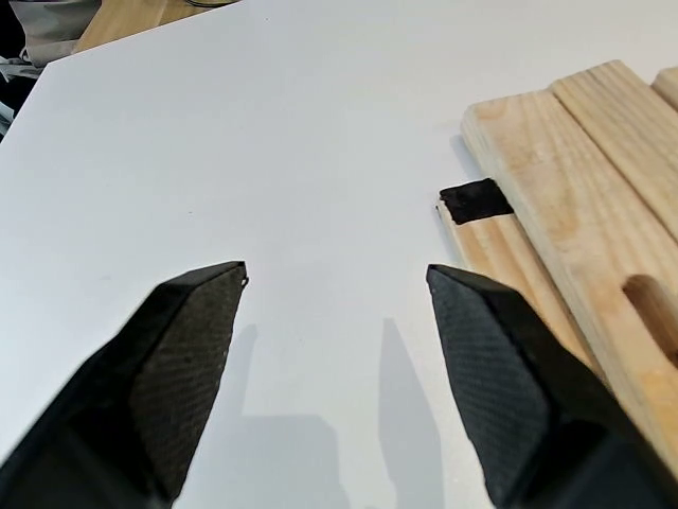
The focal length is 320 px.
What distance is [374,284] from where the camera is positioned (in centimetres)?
14.3

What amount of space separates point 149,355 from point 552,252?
130 millimetres

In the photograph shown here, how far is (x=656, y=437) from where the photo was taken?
0.087 meters

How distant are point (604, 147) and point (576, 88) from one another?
3.8cm

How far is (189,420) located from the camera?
67mm

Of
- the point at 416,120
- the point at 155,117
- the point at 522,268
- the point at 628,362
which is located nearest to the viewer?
the point at 628,362

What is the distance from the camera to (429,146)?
17.5cm

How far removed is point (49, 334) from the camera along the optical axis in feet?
0.543

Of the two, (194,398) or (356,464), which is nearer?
(194,398)

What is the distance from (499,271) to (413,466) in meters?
0.077

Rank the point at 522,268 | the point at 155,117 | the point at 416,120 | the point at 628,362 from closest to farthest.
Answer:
1. the point at 628,362
2. the point at 522,268
3. the point at 416,120
4. the point at 155,117

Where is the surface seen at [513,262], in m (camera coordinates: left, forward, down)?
(-0.070, 0.127, 0.000)

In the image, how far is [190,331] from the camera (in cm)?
6.8

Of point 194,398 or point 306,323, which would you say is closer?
point 194,398

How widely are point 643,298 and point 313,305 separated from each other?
4.62 inches

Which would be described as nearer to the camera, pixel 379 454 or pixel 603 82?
pixel 379 454

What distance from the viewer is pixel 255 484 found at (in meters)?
0.114

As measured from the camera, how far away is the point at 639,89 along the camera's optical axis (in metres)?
0.142

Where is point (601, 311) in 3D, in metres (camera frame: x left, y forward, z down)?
(-0.085, 0.104, 0.016)

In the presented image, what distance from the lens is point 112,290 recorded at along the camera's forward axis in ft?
0.564

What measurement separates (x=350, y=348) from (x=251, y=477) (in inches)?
2.26

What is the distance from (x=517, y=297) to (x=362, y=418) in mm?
76

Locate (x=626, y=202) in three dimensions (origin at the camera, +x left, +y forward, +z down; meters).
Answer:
(-0.108, 0.120, -0.023)
